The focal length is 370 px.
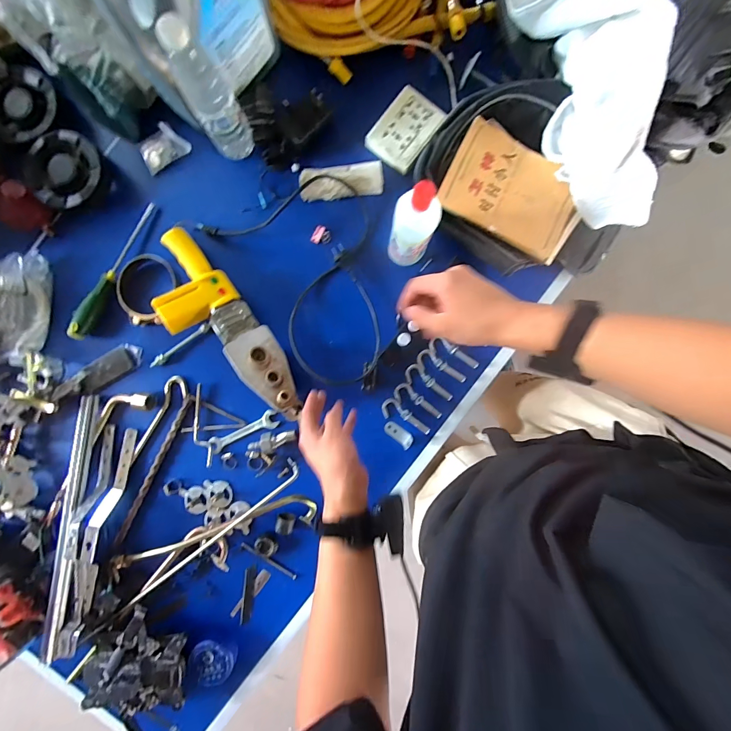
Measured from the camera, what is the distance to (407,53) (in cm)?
60.9

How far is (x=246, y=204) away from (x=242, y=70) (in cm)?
19.4

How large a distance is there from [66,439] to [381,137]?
0.72 meters

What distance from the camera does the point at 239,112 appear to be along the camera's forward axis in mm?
547

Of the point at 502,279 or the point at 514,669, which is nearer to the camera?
the point at 514,669

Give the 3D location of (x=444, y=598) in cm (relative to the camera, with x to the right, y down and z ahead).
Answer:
(6.9, 20.4, 32.1)

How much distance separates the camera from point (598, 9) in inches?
19.54

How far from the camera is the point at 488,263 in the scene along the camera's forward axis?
583 millimetres

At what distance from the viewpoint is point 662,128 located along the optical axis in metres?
0.57

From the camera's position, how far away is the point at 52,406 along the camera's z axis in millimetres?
596

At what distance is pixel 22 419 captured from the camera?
61.2 centimetres

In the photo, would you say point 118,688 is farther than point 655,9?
Yes

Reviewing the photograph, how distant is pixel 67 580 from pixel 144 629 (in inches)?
5.62

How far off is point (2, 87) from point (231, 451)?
706 mm

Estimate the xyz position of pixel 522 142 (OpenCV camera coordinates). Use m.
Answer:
(0.245, -0.348, 0.572)

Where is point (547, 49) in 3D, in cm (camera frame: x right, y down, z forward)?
(27.7, -48.0, 55.8)

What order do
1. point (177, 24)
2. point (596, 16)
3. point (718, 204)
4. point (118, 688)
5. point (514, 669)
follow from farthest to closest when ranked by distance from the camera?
1. point (718, 204)
2. point (118, 688)
3. point (596, 16)
4. point (177, 24)
5. point (514, 669)

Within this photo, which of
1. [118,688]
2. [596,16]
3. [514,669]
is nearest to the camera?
[514,669]

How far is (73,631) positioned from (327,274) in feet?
2.27

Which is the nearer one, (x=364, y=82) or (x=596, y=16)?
(x=596, y=16)

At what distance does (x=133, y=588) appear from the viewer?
2.032ft

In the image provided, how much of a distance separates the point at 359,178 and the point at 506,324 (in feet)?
1.23

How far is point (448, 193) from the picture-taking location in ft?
1.85
